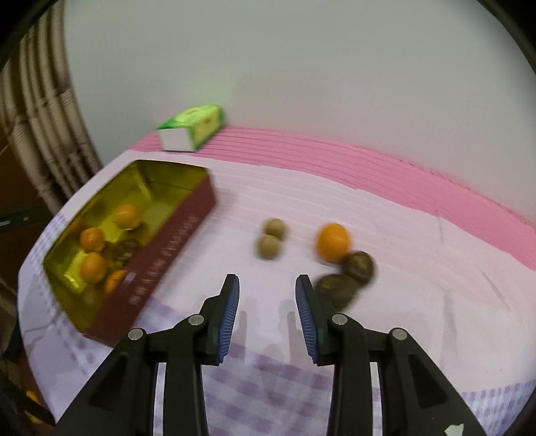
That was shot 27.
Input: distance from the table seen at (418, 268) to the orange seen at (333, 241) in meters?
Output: 0.117 m
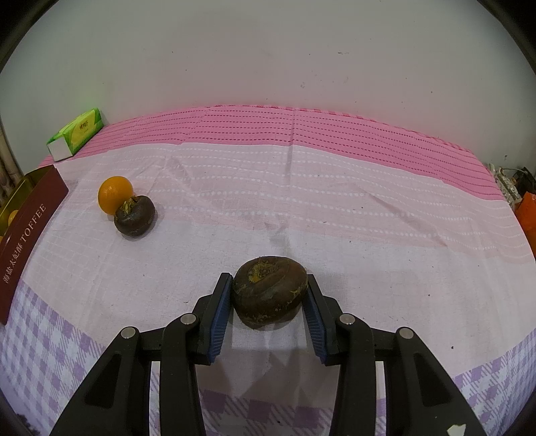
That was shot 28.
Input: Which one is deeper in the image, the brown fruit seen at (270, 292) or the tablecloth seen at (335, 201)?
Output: the tablecloth
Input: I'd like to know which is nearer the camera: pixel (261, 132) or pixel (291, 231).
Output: pixel (291, 231)
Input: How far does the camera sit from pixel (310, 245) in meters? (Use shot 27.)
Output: 0.219 m
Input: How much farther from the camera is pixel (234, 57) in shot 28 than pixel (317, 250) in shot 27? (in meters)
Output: 0.058 m
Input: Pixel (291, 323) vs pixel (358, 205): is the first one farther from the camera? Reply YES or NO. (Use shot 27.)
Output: NO
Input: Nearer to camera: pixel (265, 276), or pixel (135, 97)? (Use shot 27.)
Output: pixel (265, 276)
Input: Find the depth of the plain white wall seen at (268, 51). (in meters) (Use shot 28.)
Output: 0.248 m
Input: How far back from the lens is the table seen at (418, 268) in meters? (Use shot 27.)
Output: 0.186 m
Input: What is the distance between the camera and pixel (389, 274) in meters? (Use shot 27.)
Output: 0.188 m
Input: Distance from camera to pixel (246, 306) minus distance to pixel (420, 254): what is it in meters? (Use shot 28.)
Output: -0.042 m
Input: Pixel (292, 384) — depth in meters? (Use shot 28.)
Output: 0.086 m
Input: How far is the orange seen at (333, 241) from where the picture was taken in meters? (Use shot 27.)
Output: 0.186 m
